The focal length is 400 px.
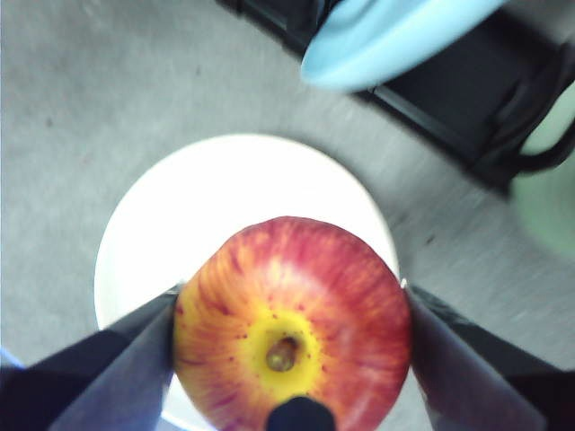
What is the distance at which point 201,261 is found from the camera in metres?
0.294

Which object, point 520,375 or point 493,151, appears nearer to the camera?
point 520,375

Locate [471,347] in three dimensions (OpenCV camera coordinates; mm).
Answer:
(39, 30, 90)

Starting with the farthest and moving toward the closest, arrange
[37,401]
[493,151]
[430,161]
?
[430,161] > [493,151] > [37,401]

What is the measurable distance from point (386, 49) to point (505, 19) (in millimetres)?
182

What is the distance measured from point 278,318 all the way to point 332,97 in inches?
9.43

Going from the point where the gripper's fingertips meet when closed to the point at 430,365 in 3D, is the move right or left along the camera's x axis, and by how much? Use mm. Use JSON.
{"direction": "right", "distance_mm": 36}

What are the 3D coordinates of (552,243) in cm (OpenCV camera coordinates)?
(18.0, 2.1, 28.5)

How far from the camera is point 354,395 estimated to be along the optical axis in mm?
96

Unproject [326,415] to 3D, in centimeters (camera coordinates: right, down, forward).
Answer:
(0.5, 3.4, 6.9)

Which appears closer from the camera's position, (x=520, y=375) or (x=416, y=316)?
(x=520, y=375)

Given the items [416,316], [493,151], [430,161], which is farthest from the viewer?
[430,161]

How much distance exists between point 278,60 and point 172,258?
0.169m

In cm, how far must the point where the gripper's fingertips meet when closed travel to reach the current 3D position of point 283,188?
16.4

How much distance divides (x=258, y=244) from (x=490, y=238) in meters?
0.240

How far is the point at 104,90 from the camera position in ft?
1.024

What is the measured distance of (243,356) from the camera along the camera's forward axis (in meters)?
0.098

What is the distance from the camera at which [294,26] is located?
0.949ft

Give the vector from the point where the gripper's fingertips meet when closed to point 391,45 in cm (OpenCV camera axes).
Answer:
(3.9, -9.5, 3.2)

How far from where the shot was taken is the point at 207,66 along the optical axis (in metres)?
0.312

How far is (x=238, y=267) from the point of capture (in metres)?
0.101

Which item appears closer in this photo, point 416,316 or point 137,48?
point 416,316

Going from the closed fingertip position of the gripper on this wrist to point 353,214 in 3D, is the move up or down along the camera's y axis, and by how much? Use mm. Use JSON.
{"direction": "up", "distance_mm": 26}

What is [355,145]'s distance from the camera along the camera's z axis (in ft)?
0.990

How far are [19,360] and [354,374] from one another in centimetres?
30.0

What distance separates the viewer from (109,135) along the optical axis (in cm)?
30.8

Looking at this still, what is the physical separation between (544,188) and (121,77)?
31.0 centimetres
